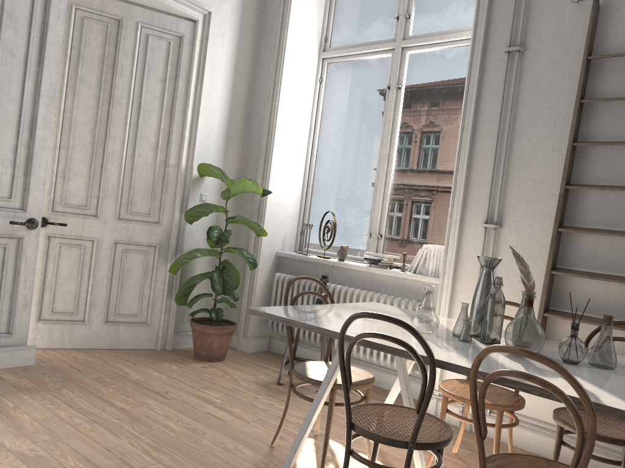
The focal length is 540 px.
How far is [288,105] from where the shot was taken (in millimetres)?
4991

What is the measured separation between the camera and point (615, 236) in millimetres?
3018

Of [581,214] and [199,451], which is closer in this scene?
[199,451]

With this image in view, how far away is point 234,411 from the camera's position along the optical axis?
3371 mm

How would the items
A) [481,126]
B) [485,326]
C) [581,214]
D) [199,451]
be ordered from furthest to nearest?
[481,126], [581,214], [199,451], [485,326]

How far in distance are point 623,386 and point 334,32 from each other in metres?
4.23

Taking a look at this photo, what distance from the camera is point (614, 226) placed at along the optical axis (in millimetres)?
3114

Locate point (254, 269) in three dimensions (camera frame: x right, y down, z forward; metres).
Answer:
(-0.53, 0.28, 4.94)

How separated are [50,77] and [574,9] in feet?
11.3

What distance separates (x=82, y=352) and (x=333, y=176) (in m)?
2.63

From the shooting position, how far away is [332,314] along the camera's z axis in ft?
8.83

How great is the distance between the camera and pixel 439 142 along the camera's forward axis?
4.41m

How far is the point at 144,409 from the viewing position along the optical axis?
3.21 metres

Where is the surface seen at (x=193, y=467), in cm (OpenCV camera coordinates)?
(-56, 108, 256)

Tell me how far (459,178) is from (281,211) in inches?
74.0

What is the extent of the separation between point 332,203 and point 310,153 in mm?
563

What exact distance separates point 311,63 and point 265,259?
1927 mm

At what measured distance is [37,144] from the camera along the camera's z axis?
3.71 m

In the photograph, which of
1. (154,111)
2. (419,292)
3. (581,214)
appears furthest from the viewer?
(154,111)

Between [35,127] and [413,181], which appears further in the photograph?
[413,181]

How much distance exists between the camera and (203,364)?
4.34 m

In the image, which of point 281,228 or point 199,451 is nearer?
point 199,451

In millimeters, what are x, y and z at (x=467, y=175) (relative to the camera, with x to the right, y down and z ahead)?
(1061, -430, 3696)
